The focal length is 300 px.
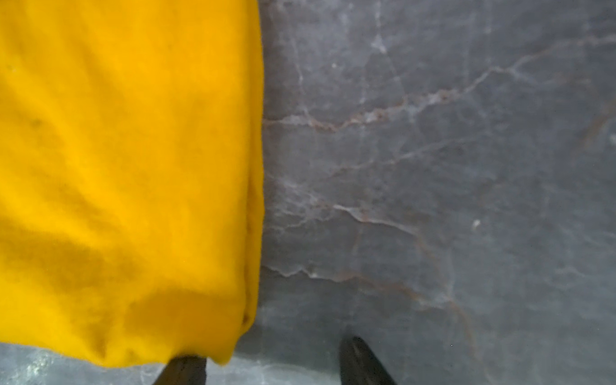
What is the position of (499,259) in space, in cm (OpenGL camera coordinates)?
(5.2, -1.7, -9.1)

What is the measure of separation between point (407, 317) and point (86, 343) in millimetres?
99

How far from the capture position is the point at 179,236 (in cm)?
8.2

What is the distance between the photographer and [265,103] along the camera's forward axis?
0.276 ft

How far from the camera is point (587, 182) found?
8.6 cm

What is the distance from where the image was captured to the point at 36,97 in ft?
0.231

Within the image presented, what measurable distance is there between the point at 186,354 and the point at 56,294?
0.044 metres

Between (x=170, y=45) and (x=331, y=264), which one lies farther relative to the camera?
(x=331, y=264)

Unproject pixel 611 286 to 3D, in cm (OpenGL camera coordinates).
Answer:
(7.9, -2.3, -9.1)

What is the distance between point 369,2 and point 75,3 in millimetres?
72

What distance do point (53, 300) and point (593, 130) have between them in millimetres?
153

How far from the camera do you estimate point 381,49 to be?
80mm

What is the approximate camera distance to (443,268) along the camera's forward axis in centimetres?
9.2

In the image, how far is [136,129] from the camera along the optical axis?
7.3 cm

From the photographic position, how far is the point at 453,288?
0.094m

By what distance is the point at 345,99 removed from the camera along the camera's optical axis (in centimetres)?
8.3

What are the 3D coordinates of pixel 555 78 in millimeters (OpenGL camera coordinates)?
(59, 26, -80)

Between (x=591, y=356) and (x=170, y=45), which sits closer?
(x=170, y=45)

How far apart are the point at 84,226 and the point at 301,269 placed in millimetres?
64

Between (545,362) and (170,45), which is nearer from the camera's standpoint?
(170,45)
